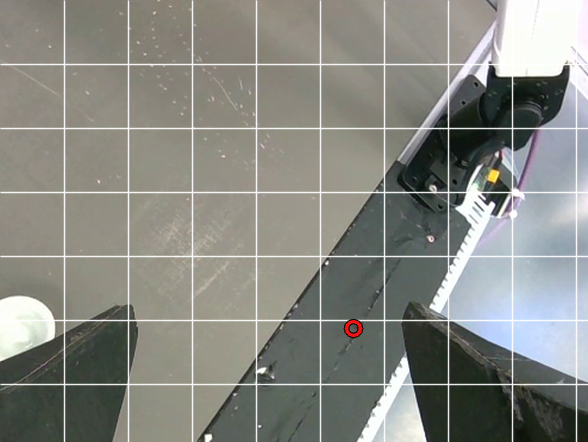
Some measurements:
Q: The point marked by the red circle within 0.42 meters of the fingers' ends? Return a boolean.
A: True
